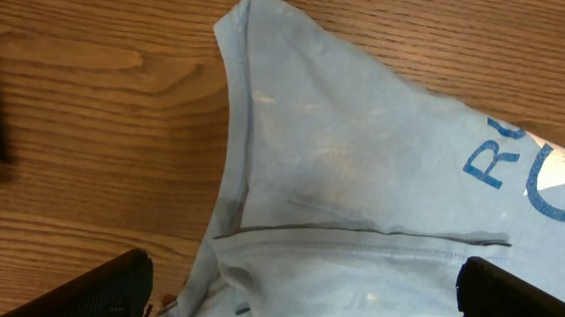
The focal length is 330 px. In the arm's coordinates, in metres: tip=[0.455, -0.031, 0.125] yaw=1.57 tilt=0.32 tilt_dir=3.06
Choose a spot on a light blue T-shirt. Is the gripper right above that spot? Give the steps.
Light blue T-shirt: at (384, 184)
Going straight down, the gripper lands at: (301, 179)
Error right in the image ≈ 0.055 m
Error up in the image ≈ -0.002 m
Image right, in the arm's axes = (cos(yaw), sin(yaw)) = (cos(1.57), sin(1.57)) = (0.001, 1.000)
Image up, in the arm's axes = (-sin(yaw), cos(yaw)) = (-1.000, 0.001)
Move = error right × image right + error up × image up = 0.055 × (0.001, 1.000) + (-0.002) × (-1.000, 0.001) = (0.002, 0.055) m
Goal = tip + move = (0.455, -0.031) + (0.002, 0.055) = (0.457, 0.024) m
Distance to move = √(0.002² + 0.055²) = 0.055 m
Lined up (within 0.02 m)? 0.055 ≥ 0.02, so no
